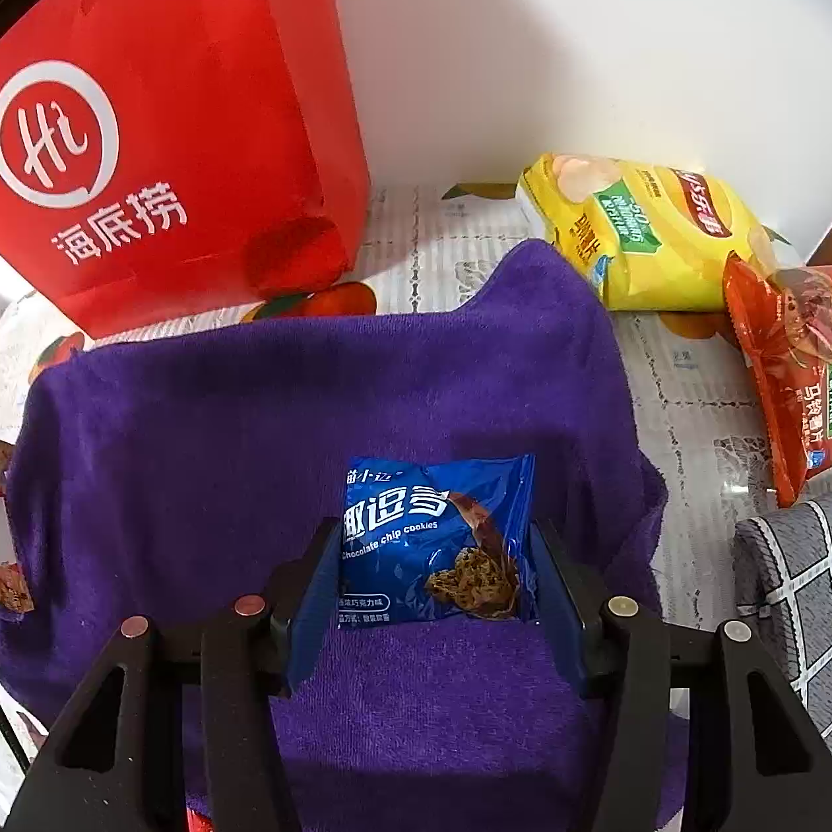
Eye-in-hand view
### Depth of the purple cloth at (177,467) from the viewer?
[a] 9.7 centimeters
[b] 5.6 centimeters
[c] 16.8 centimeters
[c] 16.8 centimeters

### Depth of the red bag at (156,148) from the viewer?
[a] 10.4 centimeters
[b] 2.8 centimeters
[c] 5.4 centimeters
[a] 10.4 centimeters

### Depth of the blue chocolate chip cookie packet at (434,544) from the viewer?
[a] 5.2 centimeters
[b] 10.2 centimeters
[b] 10.2 centimeters

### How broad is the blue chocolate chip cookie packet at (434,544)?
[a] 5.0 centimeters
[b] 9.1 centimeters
[a] 5.0 centimeters

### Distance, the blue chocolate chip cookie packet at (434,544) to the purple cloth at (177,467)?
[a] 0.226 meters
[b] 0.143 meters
[b] 0.143 meters

